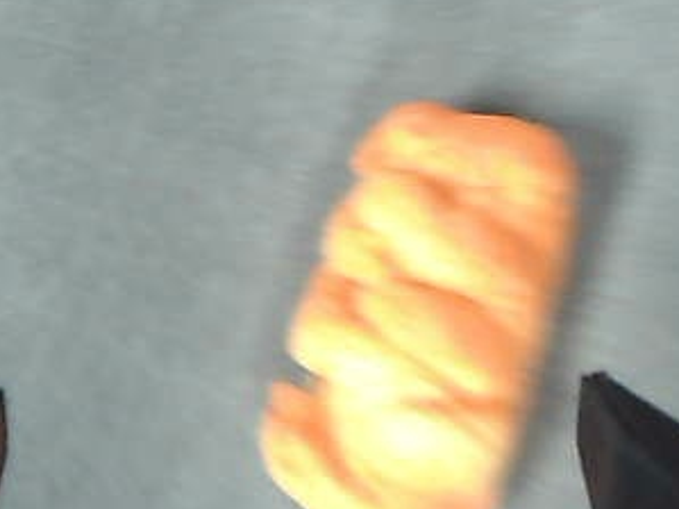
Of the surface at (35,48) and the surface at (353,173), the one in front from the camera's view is the surface at (353,173).
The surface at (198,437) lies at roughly 29.9 centimeters from the camera.
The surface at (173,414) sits 30.3 centimeters from the camera.
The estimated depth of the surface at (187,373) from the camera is 30.4 centimeters.
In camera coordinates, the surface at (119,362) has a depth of 31.3 centimeters.
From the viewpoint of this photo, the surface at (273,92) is 31.4 centimeters away.
